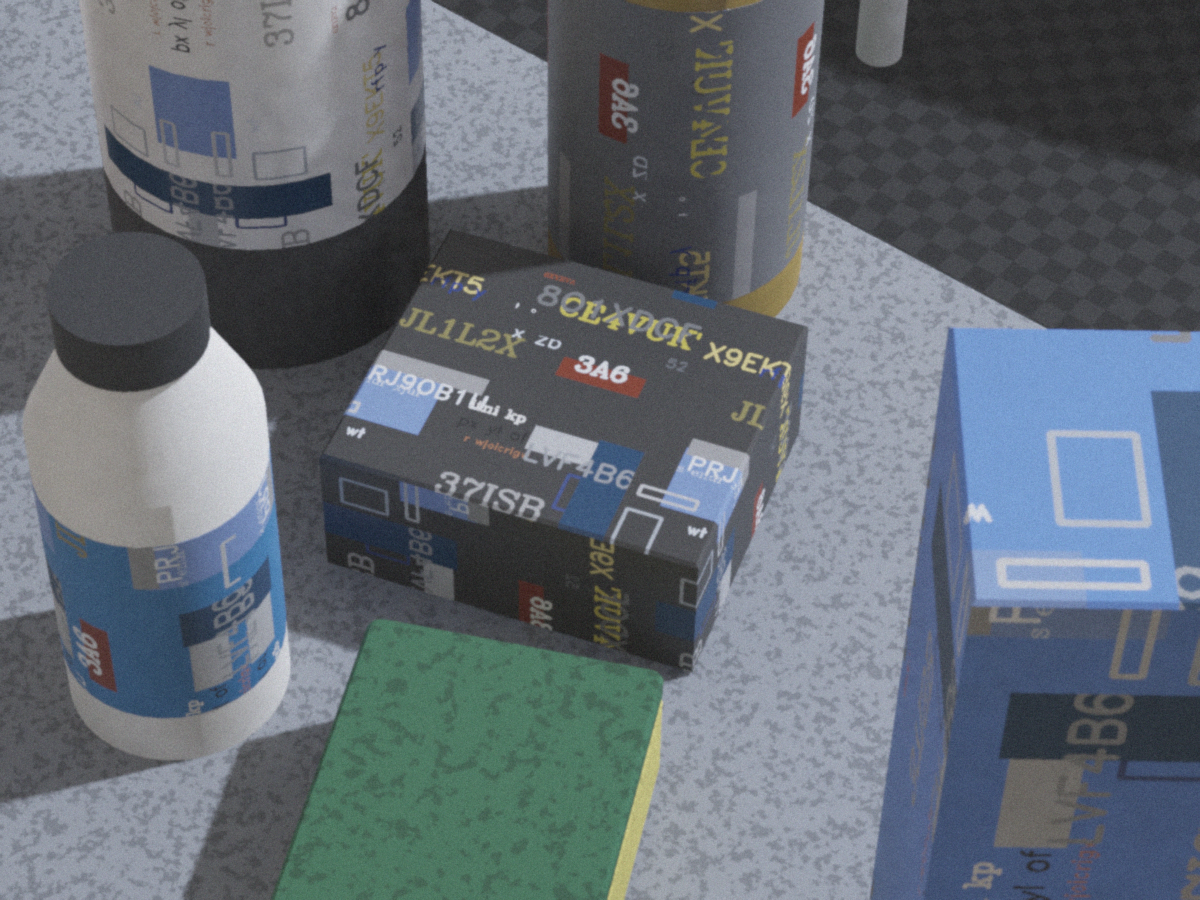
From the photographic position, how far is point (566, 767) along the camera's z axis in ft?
2.100

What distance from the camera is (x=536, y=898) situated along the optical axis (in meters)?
0.619

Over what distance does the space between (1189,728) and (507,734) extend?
17.8cm

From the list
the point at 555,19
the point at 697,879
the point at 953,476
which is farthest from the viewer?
the point at 555,19

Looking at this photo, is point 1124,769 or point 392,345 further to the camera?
point 392,345

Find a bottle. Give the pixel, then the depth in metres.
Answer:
(156, 505), 0.617 metres

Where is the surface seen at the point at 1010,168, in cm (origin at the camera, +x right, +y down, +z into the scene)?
(24.1, -16.5, 187.9)

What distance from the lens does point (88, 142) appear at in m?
0.804

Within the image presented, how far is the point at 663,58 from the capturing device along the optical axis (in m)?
0.691

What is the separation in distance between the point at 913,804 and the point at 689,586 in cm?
11.8

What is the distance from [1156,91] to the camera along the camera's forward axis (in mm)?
1924

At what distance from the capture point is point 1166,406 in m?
0.512

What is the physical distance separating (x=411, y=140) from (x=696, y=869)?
18.3 cm

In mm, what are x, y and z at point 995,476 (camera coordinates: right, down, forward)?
(62, 4, 502)

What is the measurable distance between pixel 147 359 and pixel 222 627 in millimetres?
75

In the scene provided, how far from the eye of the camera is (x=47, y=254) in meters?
0.778

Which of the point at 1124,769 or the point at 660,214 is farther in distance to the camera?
the point at 660,214

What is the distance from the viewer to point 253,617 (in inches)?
25.92
